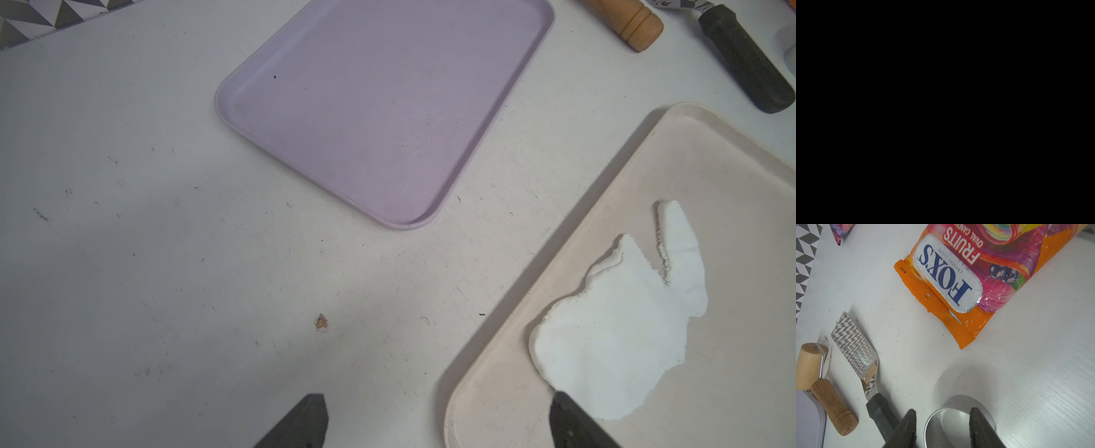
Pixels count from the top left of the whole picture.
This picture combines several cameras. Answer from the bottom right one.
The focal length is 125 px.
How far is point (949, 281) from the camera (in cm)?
12.2
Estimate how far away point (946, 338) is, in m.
0.151
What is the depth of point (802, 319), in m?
0.332
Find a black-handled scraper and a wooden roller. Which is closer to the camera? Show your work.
Black-handled scraper: pixel (855, 342), depth ≈ 20.9 cm
Wooden roller: pixel (808, 367), depth ≈ 24.9 cm
Compare the depths: 20.9 < 24.9
Closer: black-handled scraper
